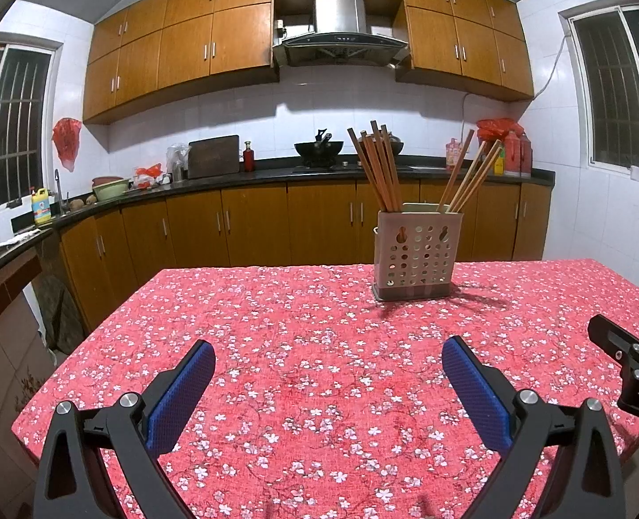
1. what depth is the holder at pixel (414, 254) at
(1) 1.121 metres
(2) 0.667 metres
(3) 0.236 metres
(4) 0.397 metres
4
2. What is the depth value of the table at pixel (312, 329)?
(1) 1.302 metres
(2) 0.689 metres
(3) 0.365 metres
3
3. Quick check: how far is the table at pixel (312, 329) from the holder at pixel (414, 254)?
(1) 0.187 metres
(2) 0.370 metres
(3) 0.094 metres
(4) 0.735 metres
1
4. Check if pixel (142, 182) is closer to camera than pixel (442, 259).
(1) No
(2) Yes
1
